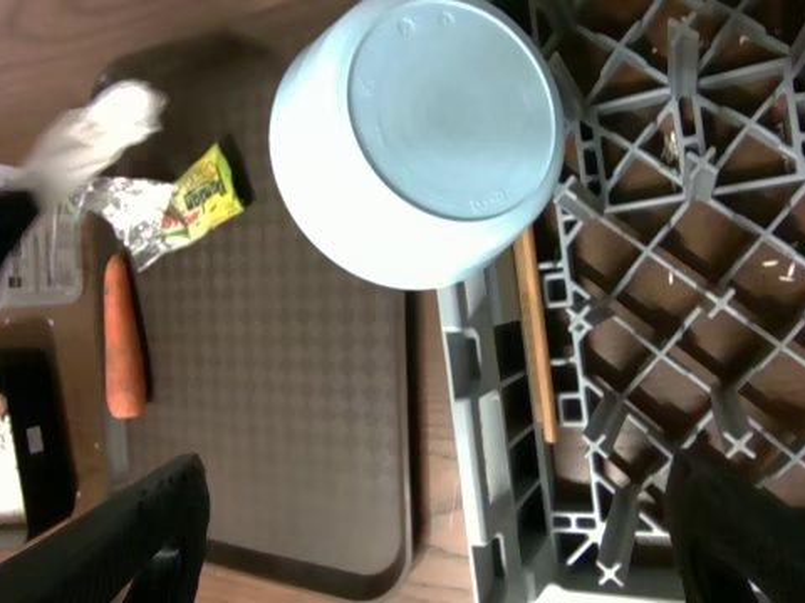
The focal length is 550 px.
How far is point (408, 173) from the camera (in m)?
0.184
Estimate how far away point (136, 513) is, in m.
0.072
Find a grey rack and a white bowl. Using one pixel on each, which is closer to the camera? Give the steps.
Grey rack: at (522, 520), depth ~ 28.7 cm
White bowl: at (418, 128), depth ~ 18.6 cm
Comparison: 18.6 < 28.7
Answer: white bowl
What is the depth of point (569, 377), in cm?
30.7
